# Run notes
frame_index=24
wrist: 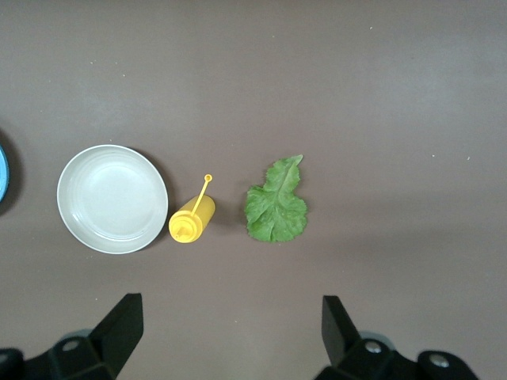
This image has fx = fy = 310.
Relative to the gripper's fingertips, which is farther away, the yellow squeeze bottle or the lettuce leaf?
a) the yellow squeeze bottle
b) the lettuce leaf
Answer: b
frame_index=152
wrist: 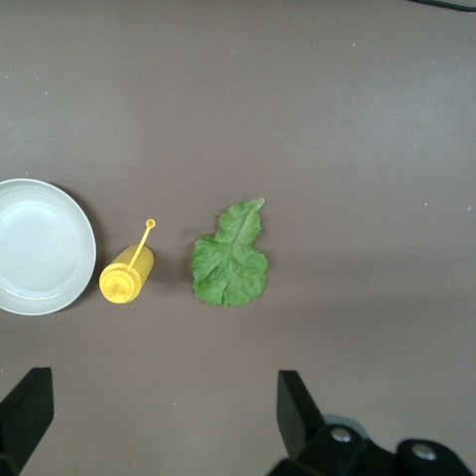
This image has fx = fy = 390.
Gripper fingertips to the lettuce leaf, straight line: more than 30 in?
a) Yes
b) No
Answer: b
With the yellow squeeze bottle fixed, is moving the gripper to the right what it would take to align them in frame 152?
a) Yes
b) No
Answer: b
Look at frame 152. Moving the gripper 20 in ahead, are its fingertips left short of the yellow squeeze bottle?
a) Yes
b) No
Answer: b
